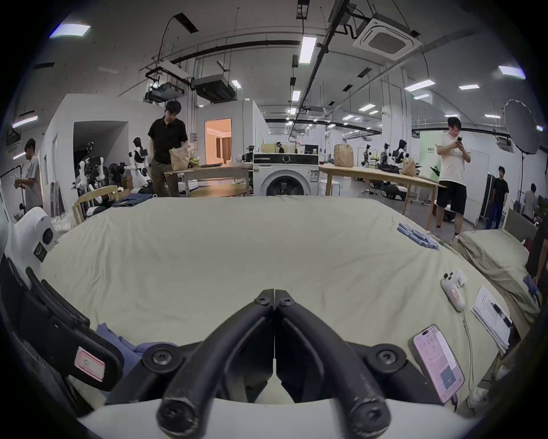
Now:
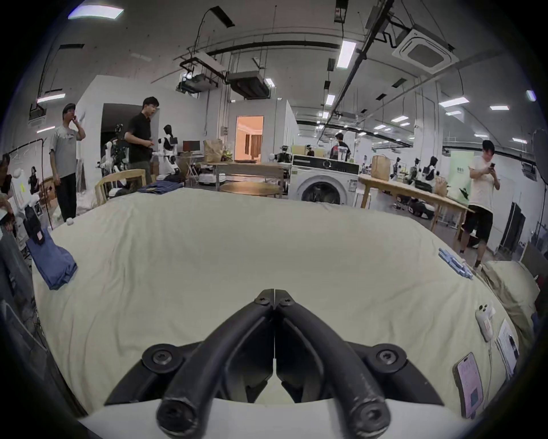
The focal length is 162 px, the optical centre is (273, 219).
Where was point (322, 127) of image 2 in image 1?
[291, 123]
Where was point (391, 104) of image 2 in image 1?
[357, 94]
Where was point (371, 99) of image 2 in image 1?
[337, 91]
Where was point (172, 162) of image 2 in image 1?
[144, 174]
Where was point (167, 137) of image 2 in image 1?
[137, 150]
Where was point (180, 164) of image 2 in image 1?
[152, 175]
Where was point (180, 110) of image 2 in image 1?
[148, 121]
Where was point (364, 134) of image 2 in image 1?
[333, 125]
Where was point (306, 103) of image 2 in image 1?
[274, 101]
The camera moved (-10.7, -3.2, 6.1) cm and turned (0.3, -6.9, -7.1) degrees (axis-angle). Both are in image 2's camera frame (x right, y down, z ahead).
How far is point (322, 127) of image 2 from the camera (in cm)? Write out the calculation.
Same point in image 1: (291, 123)
Lens distortion: too large to triangulate
Depth ~ 679.0 cm
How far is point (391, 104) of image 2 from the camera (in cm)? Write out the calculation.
Same point in image 1: (357, 94)
Lens distortion: too large to triangulate
Depth ~ 501.4 cm
